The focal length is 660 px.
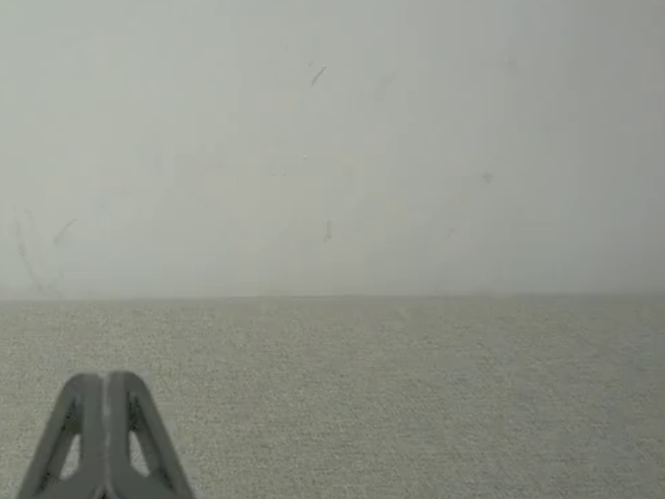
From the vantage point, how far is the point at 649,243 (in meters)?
0.690

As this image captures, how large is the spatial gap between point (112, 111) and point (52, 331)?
199 millimetres

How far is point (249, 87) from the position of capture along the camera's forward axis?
1.711 ft

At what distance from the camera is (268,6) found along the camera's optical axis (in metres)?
0.496

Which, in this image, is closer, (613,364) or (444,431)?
(444,431)

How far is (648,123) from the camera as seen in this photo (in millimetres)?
627

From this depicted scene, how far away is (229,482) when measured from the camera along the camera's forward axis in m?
0.280

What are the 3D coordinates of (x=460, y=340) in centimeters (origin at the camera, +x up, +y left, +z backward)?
(-5.6, -7.2, -43.0)

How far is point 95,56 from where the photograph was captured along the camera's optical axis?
1.565 feet

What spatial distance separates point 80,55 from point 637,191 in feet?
1.574

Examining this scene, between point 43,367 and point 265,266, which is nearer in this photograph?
point 43,367

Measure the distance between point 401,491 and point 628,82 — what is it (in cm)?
42.9

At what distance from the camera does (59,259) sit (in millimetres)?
545

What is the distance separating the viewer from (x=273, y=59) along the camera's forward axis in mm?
516

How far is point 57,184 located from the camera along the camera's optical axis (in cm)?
51.5

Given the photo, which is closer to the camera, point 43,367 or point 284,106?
point 43,367

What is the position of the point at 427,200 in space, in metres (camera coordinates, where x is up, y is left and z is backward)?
(0.039, -0.074, -0.610)

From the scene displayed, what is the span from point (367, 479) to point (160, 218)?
32.7 centimetres

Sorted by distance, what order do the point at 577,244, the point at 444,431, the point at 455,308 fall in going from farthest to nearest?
the point at 577,244 > the point at 455,308 > the point at 444,431

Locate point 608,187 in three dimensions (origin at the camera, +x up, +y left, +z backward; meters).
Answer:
(0.050, -0.222, -0.649)

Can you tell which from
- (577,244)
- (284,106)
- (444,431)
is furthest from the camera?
(577,244)

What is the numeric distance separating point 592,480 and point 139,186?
373 millimetres

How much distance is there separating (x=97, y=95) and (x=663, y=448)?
1.354 feet
